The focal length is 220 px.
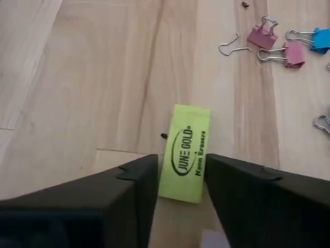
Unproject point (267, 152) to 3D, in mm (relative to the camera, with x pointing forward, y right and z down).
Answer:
(111, 51, 14)

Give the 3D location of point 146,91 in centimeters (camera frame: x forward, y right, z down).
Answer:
(11.9, -1.0, -1.8)

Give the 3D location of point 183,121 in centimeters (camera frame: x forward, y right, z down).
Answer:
(11.2, 0.9, -0.1)

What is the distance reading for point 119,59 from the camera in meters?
0.125

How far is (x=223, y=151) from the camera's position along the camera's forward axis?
111mm

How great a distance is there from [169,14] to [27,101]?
0.318ft

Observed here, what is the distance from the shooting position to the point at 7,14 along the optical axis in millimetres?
133

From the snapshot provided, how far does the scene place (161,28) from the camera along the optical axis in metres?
0.133

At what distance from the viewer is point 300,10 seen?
5.56 inches

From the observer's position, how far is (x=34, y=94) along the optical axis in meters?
0.116

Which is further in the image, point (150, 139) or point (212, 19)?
point (212, 19)

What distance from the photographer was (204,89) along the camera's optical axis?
0.121 meters

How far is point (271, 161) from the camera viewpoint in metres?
0.110

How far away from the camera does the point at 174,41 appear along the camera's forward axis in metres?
0.130

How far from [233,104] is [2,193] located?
0.122 metres

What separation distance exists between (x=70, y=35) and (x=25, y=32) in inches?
1.07

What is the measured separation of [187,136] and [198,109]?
16mm

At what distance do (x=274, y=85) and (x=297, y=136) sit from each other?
3.0cm

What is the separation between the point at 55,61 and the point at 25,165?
0.059m

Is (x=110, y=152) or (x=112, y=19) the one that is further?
(x=112, y=19)

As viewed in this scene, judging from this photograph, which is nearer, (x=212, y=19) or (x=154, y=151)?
(x=154, y=151)
